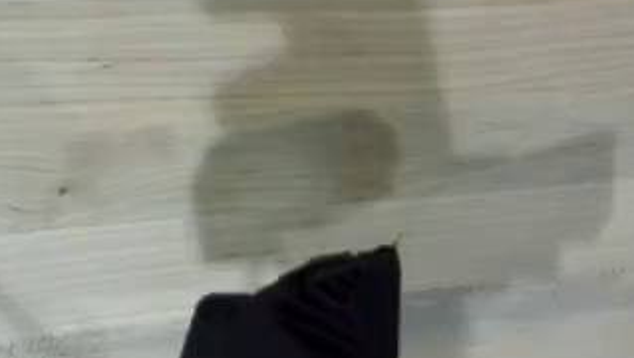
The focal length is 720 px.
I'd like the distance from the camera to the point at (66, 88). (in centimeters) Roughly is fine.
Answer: 31 cm
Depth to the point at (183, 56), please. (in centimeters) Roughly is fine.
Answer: 31 cm
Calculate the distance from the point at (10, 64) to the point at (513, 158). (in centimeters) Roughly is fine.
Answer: 21 cm
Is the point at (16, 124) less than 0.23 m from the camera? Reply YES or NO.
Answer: NO
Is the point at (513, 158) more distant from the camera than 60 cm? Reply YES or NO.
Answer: NO
